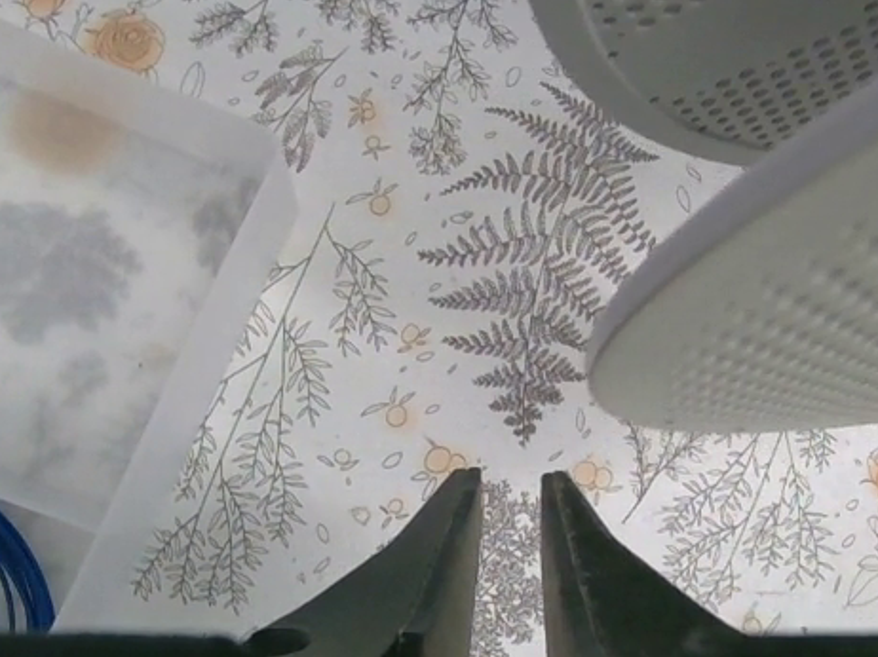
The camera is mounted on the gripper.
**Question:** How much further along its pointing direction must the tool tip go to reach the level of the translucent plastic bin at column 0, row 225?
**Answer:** about 16.7 cm

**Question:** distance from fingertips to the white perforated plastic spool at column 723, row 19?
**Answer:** about 8.6 cm

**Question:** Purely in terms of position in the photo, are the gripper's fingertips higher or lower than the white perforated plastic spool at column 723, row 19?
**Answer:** lower

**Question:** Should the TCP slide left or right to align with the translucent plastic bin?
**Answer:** left

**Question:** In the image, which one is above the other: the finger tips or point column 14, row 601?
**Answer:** the finger tips

